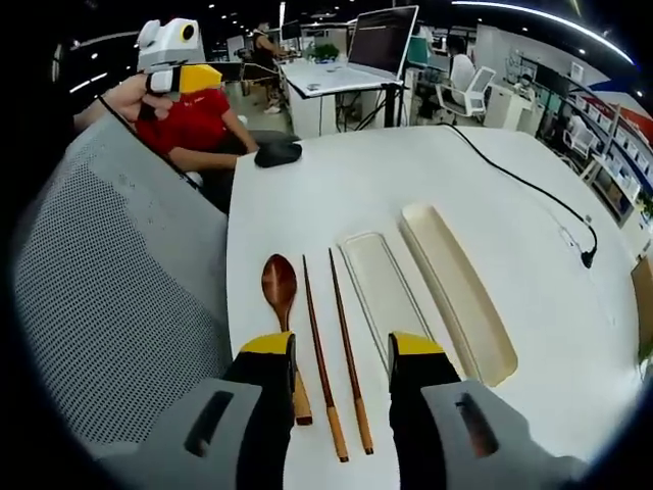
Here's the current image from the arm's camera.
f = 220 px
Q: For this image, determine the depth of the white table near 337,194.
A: approx. 33.4 cm
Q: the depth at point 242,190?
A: approx. 36.1 cm
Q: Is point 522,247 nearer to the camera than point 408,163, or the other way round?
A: point 522,247
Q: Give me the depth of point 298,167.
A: approx. 39.4 cm
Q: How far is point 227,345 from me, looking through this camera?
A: approx. 20.9 cm
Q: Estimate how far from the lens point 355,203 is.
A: approx. 31.8 cm
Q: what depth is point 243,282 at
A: approx. 24.1 cm
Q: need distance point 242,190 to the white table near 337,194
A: approx. 17.7 cm
